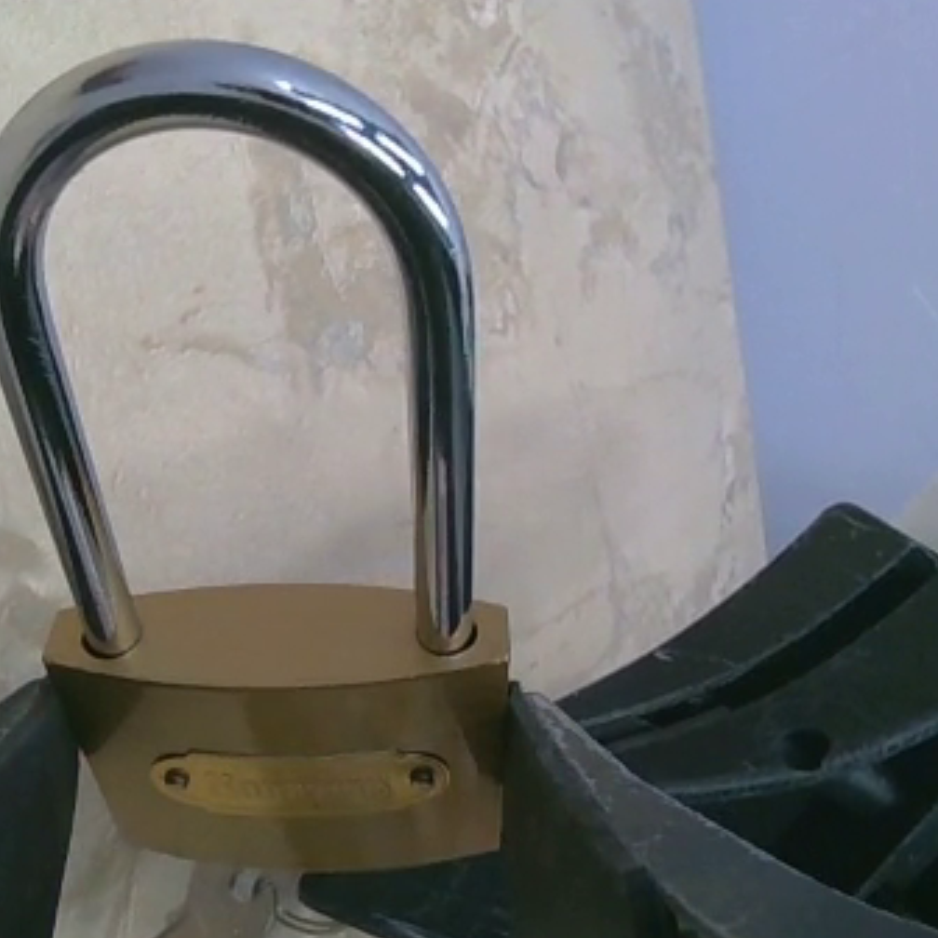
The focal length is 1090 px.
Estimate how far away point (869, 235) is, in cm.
56.8
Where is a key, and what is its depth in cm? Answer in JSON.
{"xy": [227, 914], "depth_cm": 22.5}
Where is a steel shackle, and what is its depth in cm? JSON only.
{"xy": [182, 85], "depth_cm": 9.2}
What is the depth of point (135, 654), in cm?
13.2
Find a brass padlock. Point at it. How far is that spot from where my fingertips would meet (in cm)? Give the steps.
Where the fingertips would meet: pixel (286, 727), depth: about 14.8 cm
Brass padlock: pixel (263, 727), depth: about 13.0 cm
Ahead = object depth - fingertip depth = 13.0 - 14.8 = -1.8 cm
Right of the fingertips: about -0.2 cm
Down from the fingertips: about -0.3 cm
Total distance = sqrt(ahead^2 + right^2 + down^2) = sqrt((-1.8)^2 + (-0.2)^2 + (-0.3)^2) = 1.8 cm
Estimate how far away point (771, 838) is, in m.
0.177
